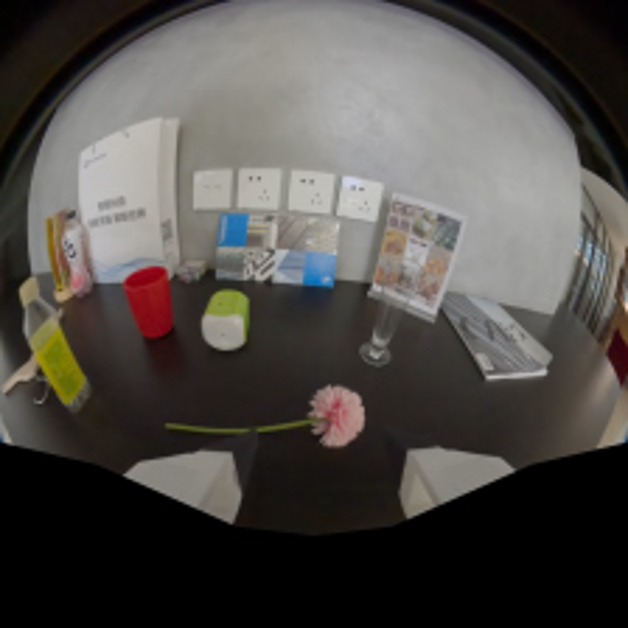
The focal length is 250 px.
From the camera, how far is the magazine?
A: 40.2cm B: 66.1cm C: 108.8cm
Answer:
A: 40.2cm
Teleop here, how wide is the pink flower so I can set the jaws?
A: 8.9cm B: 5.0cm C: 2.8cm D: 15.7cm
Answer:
B: 5.0cm
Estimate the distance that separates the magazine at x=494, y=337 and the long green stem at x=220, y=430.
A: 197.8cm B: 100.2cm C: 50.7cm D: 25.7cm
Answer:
C: 50.7cm
